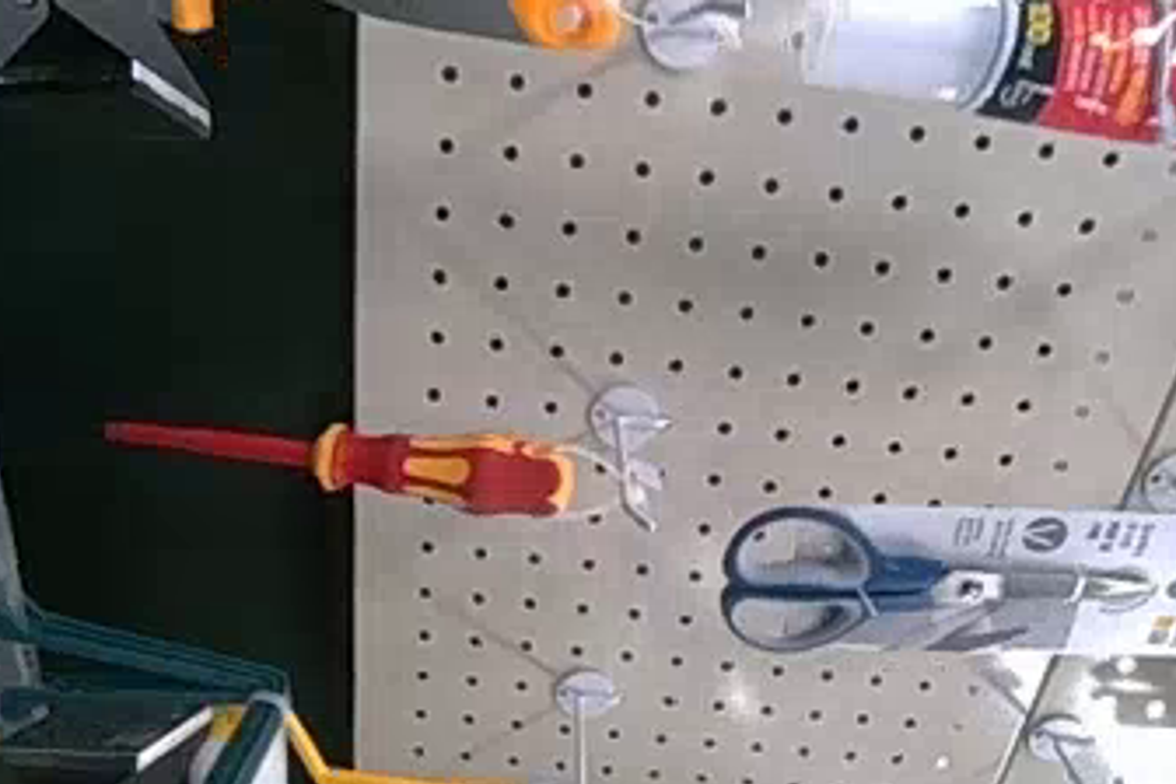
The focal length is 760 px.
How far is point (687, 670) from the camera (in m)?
0.435
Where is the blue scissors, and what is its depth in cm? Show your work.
Location: (817, 582)
Opposite edges: (729, 579), (1146, 579)
Apparent span = 1146 - 729 = 417 px
Actual span ≈ 16.9 cm
Depth = focal length * actual span / apparent span = 760 * 16.9 / 417 = 30.8 cm
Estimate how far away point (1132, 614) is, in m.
0.315
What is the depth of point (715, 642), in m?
0.427
